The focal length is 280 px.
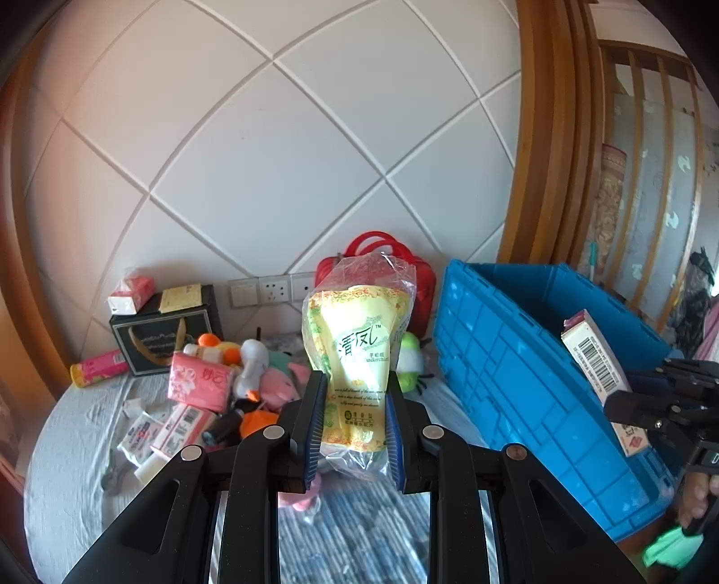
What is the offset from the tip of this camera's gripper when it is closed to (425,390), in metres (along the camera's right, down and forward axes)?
(0.171, 0.166, 0.507)

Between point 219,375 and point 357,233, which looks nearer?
point 219,375

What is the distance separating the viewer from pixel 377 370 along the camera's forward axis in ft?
0.357

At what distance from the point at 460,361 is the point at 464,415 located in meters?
0.160

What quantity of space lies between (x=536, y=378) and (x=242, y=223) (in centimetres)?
67.6

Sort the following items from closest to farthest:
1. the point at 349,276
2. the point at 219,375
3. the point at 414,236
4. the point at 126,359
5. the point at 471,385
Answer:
the point at 349,276 → the point at 219,375 → the point at 471,385 → the point at 126,359 → the point at 414,236

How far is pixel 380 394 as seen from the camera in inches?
4.25

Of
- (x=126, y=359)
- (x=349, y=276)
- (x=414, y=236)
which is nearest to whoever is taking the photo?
(x=349, y=276)

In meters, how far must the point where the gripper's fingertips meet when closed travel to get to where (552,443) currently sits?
0.336

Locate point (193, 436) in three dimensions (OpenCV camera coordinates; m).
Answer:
(-0.266, 0.212, 0.364)

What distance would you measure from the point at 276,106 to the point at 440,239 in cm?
61.2

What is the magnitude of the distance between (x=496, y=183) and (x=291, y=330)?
0.826 metres

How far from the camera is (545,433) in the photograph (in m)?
0.286

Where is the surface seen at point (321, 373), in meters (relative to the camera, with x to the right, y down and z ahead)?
(-0.014, 0.028, 0.114)

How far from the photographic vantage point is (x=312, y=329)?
0.405ft

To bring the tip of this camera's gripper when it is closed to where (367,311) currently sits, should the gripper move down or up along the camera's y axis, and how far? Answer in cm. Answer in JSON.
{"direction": "up", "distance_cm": 3.3}

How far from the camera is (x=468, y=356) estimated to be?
0.482m

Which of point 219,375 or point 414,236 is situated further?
point 414,236

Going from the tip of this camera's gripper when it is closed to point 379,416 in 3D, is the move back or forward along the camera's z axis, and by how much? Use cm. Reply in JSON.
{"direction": "back", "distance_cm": 2.1}

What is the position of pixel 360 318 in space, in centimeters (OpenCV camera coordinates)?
(0.2, 0.5, 11.7)

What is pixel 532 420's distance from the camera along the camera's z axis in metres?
0.314

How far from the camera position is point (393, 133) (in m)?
0.613

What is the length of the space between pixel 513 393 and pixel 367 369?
0.359 m

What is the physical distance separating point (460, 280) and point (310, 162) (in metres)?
0.437

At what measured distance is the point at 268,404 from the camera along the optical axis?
485 mm

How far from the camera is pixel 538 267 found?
23.86 inches

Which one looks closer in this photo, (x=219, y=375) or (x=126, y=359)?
(x=219, y=375)
